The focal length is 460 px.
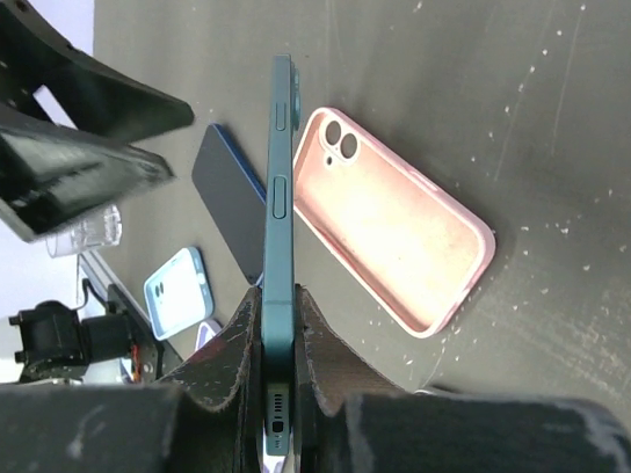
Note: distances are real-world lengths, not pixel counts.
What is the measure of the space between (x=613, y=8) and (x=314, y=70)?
179 millimetres

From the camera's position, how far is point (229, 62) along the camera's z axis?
0.40 metres

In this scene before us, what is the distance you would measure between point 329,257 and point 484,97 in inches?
5.69

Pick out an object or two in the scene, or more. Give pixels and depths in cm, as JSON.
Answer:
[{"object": "phone", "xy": [278, 220], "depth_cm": 12.3}, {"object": "case", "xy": [392, 215], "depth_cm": 27.4}]

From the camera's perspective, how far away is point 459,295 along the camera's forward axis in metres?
0.23

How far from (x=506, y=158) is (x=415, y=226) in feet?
0.20

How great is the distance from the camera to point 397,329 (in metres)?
0.28

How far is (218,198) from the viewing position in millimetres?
413

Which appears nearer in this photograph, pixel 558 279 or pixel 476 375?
pixel 558 279

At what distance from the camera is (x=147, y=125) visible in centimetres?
28.2

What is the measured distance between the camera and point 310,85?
0.32m

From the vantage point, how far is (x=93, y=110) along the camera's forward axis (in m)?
0.28

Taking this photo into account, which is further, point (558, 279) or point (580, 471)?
point (558, 279)

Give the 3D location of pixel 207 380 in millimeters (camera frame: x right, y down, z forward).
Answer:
(-18, 24, 76)

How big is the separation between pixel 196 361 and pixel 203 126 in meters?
0.39

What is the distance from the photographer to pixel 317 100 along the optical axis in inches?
12.51

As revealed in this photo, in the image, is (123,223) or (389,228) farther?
(123,223)

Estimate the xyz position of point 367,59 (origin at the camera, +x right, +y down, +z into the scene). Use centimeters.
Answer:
(3.2, -10.9, 28.0)
